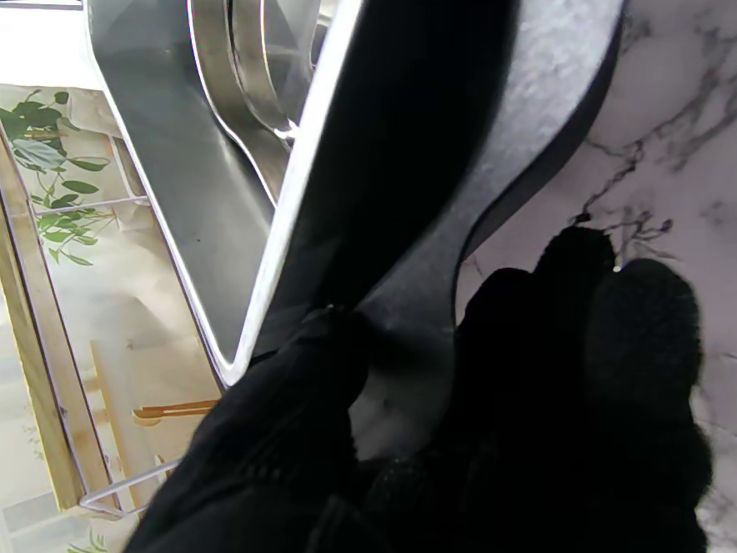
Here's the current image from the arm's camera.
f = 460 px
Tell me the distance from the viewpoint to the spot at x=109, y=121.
The distance between the lens and the spot at x=109, y=121 is 38.9in.
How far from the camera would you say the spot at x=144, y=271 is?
The spot at x=144, y=271 appears at a camera distance of 35.5in.
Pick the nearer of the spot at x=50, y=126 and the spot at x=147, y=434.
Checking the spot at x=50, y=126 against the spot at x=147, y=434, the one with less depth is the spot at x=147, y=434.
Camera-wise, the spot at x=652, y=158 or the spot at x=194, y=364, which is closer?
Of the spot at x=652, y=158 and the spot at x=194, y=364, the lower depth value goes to the spot at x=652, y=158.
